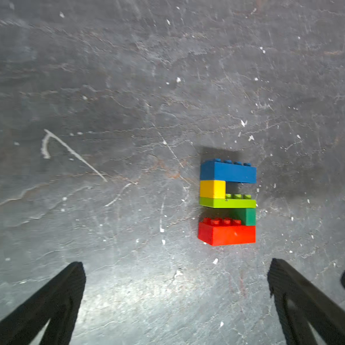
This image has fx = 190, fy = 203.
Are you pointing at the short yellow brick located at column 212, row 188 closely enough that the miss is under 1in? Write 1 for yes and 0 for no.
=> 0
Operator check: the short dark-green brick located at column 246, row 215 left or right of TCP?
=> right
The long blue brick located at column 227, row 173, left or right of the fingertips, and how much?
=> Should be 2.3in to the right.
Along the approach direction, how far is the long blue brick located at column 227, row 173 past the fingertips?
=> That'd be 5.3in.
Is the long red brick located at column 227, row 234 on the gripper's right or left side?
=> Right.
